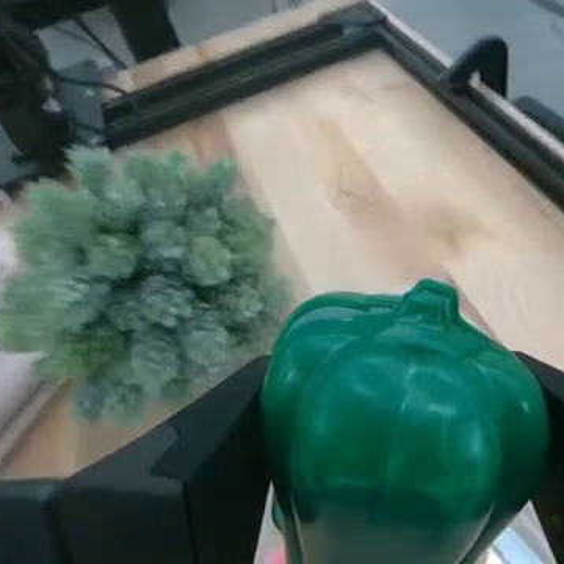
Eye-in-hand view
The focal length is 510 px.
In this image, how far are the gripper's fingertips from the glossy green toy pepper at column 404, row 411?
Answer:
1.5in
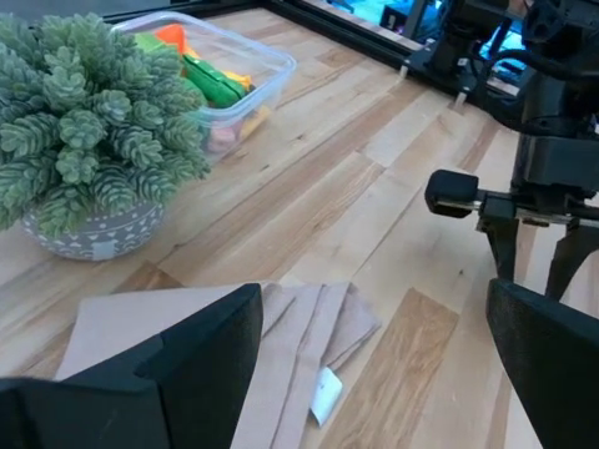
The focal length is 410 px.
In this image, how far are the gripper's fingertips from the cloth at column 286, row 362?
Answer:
6.0in
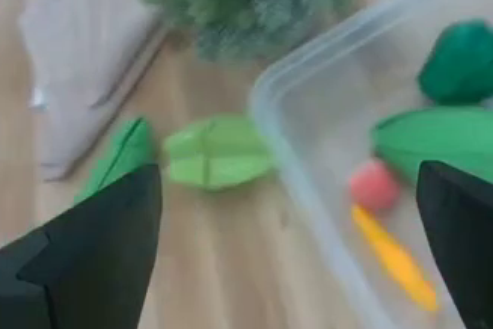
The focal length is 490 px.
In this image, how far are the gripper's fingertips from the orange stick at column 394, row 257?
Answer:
7.2in
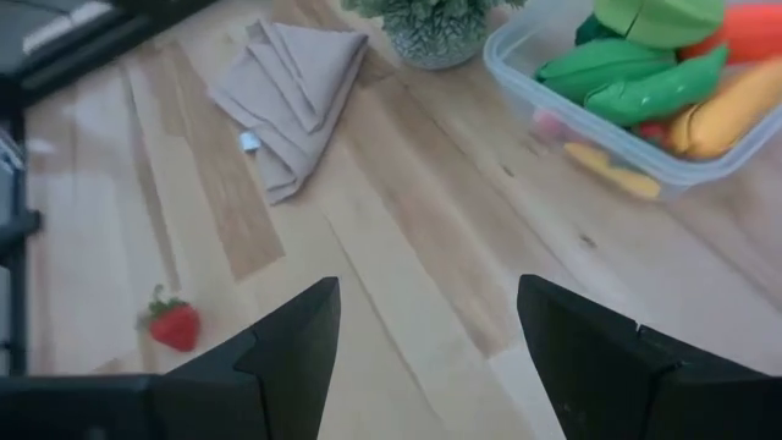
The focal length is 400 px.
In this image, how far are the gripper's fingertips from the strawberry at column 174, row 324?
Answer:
9.8in
